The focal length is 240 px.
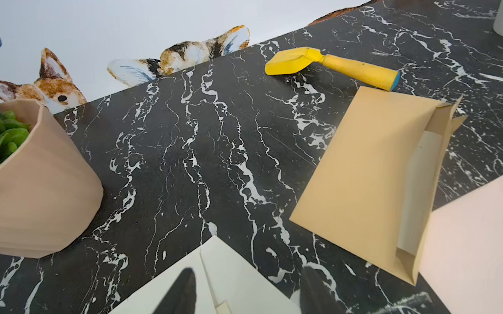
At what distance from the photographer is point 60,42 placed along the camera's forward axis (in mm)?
408

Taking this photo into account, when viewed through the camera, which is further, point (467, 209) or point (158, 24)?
point (158, 24)

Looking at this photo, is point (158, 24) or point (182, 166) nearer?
point (182, 166)

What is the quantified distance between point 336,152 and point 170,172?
0.684 ft

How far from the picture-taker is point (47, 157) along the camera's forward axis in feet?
0.728

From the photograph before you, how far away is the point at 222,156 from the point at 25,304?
24.5 cm

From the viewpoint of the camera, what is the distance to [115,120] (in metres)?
0.409

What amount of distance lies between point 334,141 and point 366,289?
0.492 ft

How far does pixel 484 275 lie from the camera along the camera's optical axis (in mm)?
187

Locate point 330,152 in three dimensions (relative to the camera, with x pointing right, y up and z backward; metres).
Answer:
(0.092, 0.006, -0.280)

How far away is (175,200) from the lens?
28.5cm

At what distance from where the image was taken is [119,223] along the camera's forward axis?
0.925ft

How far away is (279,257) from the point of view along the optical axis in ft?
0.741

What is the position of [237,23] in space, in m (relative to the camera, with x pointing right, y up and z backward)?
(-0.028, 0.251, -0.467)

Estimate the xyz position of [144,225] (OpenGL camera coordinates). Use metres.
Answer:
(-0.122, -0.072, -0.274)

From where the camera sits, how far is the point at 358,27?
1.422 ft

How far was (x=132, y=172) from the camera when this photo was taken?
0.328m

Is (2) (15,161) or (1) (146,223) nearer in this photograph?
(2) (15,161)

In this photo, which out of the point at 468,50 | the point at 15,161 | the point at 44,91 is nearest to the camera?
the point at 15,161

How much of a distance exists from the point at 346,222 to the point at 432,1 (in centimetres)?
46.7

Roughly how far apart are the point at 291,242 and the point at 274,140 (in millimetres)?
124

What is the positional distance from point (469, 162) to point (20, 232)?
43.7 centimetres

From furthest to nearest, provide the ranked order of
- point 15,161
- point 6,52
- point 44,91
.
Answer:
point 44,91 > point 6,52 > point 15,161
